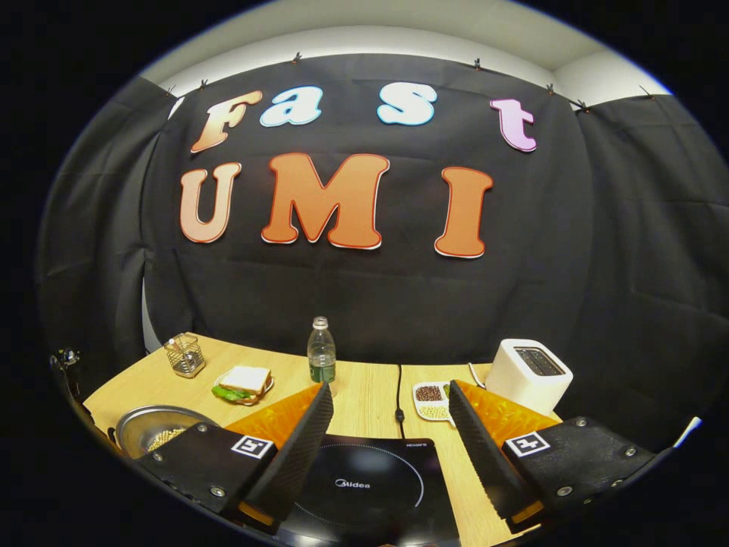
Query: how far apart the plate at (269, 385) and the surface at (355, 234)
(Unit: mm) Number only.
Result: 530
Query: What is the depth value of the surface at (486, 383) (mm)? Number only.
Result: 534
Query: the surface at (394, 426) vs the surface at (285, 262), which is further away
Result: surface at (285, 262)
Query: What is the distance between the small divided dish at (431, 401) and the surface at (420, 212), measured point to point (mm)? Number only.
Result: 587
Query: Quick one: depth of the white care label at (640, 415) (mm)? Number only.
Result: Not in the image.
